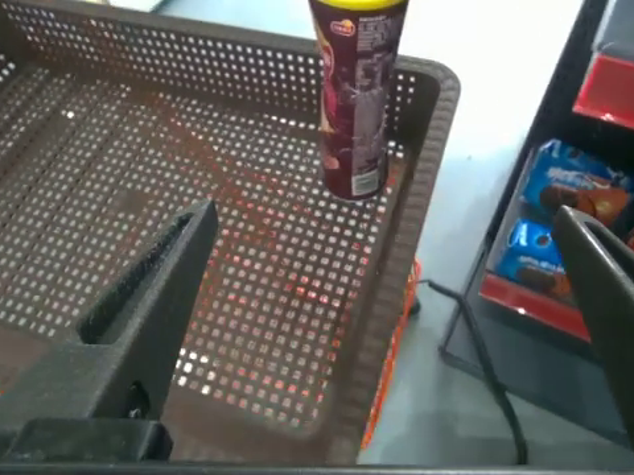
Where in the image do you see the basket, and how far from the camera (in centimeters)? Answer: (x=86, y=197), 45 centimeters
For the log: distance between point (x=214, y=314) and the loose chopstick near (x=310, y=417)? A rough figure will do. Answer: I can't see the loose chopstick here.
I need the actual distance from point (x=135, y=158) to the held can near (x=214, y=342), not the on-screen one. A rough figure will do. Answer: No held can in view, so I can't say.
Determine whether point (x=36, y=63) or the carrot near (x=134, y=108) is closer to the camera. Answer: I don't see any carrot in this image.
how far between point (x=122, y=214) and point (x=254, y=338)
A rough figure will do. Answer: 19 centimeters.
